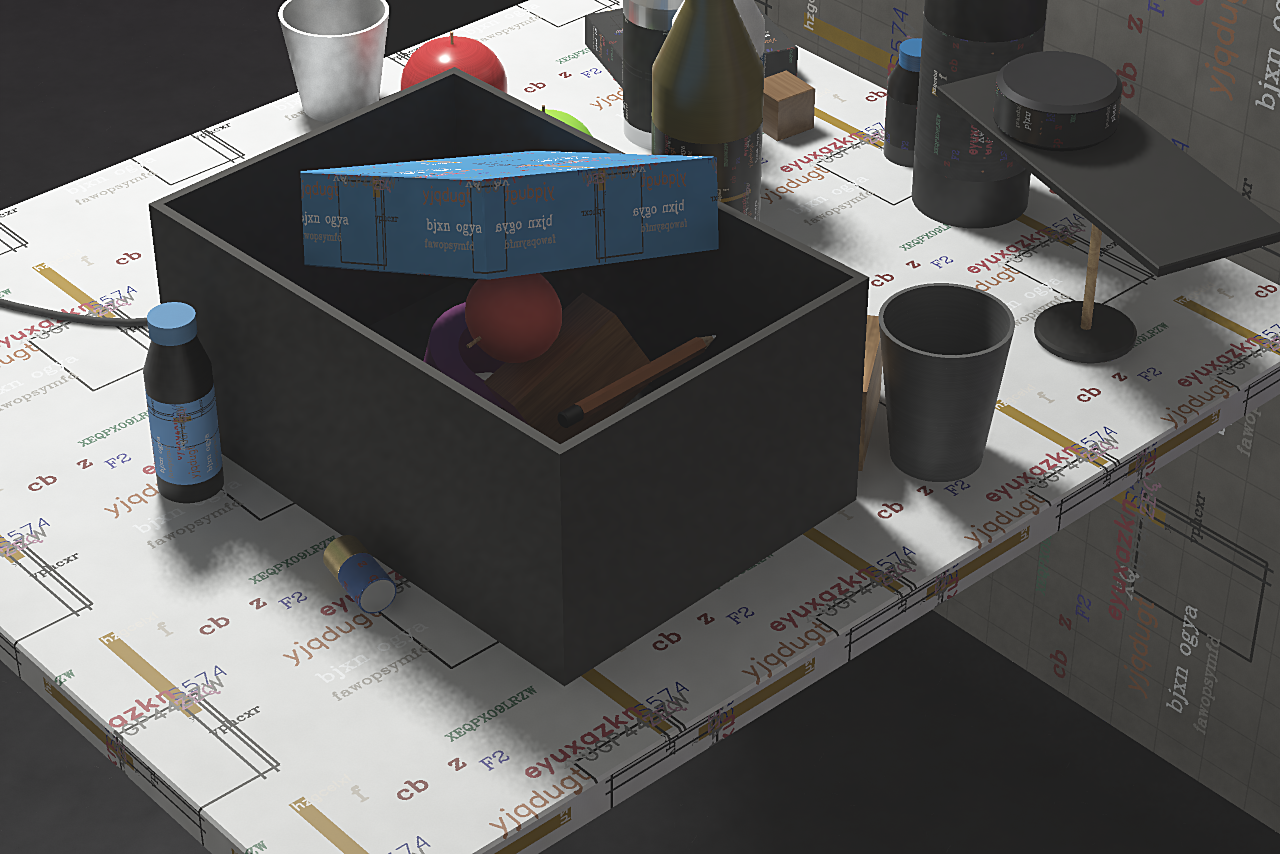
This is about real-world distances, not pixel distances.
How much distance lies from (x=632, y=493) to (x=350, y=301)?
15.49 inches

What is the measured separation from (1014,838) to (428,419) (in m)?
0.97

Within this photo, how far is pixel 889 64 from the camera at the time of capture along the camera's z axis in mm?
2387

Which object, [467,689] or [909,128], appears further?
[909,128]

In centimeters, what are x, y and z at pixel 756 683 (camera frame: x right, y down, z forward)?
(6.9, 15.2, 163.1)

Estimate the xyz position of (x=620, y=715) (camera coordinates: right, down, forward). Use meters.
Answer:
(-0.011, 0.168, 1.606)

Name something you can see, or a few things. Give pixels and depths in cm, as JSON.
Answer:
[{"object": "box", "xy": [509, 213], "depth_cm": 160.5}, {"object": "cup", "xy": [335, 53], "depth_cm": 212.9}]

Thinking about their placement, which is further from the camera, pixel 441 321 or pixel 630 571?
pixel 441 321

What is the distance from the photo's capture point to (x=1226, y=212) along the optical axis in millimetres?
1785

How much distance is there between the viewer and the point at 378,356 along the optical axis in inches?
63.90

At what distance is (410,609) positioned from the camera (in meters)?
1.69

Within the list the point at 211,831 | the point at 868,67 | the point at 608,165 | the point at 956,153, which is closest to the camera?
the point at 211,831

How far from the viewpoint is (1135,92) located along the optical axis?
218.1cm

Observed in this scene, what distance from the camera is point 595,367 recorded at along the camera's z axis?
5.532 ft

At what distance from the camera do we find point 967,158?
6.609ft

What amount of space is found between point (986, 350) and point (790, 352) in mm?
148

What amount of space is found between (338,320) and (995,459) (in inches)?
17.97

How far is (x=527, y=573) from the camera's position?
160.4 centimetres
